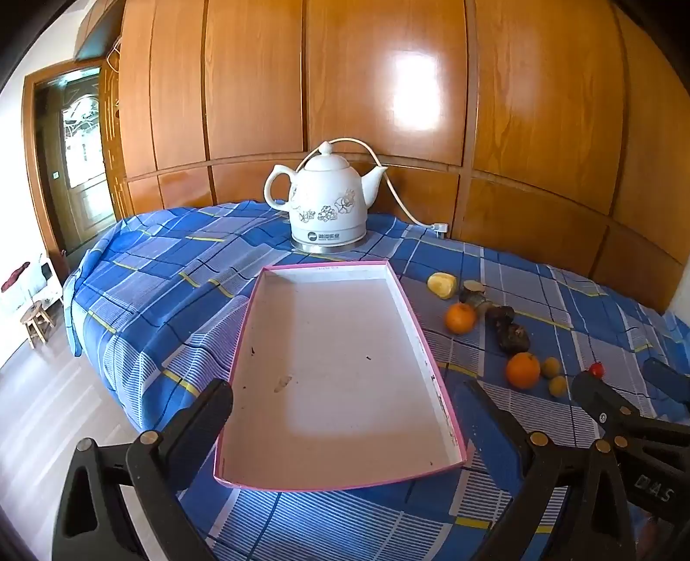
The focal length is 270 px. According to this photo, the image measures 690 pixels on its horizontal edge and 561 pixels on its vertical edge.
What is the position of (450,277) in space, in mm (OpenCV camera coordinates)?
(154, -6, 372)

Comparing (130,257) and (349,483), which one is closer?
(349,483)

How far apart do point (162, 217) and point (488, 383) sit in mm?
964

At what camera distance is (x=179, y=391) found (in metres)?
0.23

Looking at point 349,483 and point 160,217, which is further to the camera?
point 160,217

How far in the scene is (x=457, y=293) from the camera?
38.7cm

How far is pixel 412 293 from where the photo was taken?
14.98 inches

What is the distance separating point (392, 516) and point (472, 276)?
0.39 meters

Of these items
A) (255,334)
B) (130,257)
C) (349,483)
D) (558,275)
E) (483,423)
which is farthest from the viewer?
(130,257)

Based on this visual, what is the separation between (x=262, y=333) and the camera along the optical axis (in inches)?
12.02

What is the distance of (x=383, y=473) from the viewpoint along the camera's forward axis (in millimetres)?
169

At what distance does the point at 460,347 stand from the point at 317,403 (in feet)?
0.59

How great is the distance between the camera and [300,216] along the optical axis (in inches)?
18.38

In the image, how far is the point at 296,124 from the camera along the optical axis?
1.956 feet

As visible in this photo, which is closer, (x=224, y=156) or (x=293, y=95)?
(x=293, y=95)

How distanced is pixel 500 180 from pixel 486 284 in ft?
0.83

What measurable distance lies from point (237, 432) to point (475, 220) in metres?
0.59

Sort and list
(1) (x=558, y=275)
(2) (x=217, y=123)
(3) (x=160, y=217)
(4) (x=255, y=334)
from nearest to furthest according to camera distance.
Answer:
(4) (x=255, y=334) < (1) (x=558, y=275) < (2) (x=217, y=123) < (3) (x=160, y=217)

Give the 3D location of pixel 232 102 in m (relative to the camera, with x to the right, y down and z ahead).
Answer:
(-0.327, -0.536, 0.612)

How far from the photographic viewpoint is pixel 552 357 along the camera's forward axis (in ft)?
0.89

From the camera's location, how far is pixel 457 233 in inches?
22.97

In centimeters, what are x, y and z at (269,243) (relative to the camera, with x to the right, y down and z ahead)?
(-15.3, -7.7, 52.1)

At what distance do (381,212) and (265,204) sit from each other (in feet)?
1.11
